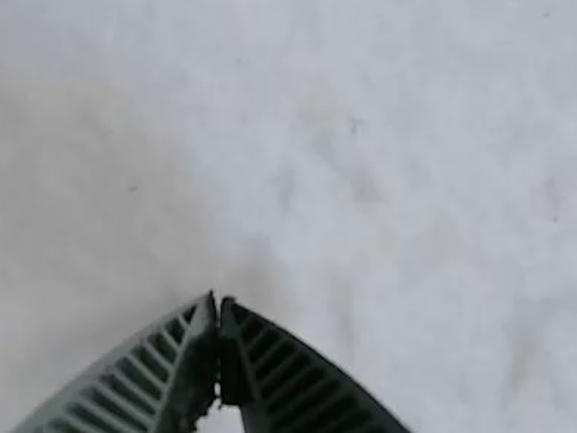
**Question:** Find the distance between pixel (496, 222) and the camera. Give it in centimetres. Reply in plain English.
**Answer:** It's 12 cm away.

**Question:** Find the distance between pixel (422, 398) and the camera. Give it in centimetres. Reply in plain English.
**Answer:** It's 13 cm away.

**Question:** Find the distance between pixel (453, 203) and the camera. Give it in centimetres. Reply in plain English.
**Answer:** It's 12 cm away.

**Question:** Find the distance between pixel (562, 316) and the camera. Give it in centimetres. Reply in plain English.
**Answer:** It's 13 cm away.

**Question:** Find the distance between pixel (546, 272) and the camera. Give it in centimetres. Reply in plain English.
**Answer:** It's 13 cm away.

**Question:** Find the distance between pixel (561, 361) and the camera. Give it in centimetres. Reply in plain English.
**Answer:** It's 13 cm away.

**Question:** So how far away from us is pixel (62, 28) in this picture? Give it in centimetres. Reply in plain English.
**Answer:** 11 cm or so.

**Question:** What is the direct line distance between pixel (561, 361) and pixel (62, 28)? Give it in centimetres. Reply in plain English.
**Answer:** 11 cm

